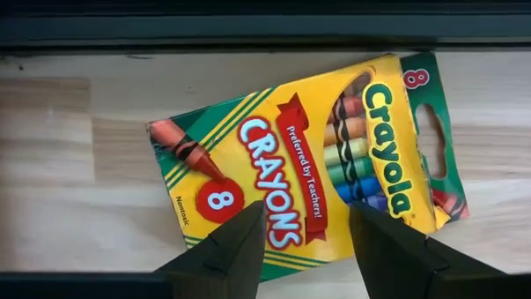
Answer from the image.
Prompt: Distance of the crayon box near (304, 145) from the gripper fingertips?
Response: 2.6 centimeters in a straight line.

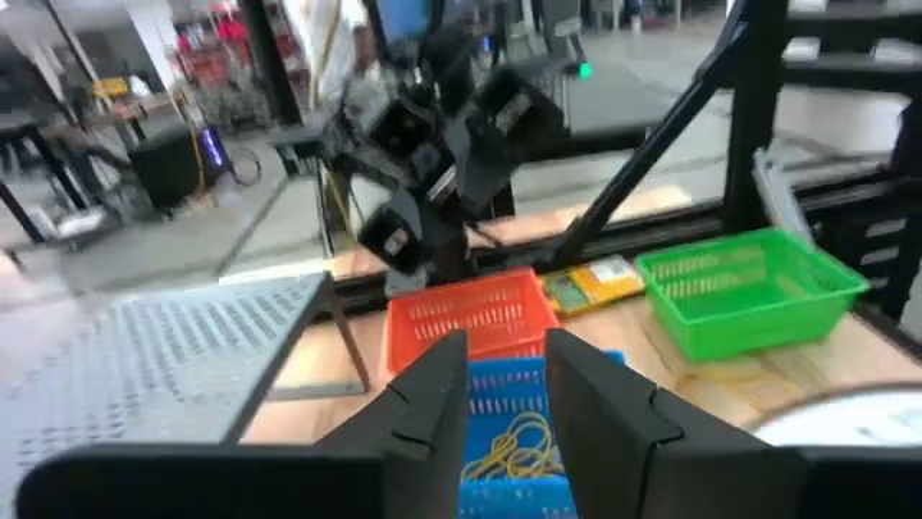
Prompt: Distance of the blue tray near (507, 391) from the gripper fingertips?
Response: 29.1 centimeters in a straight line.

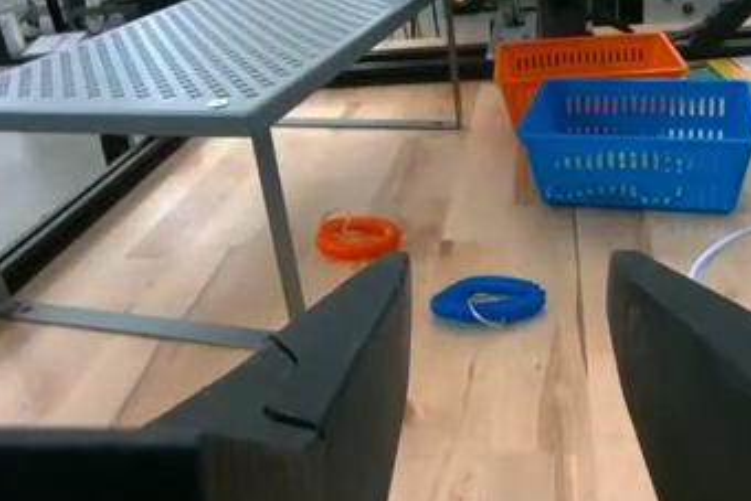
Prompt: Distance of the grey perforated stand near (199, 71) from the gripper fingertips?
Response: 32.6 centimeters in a straight line.

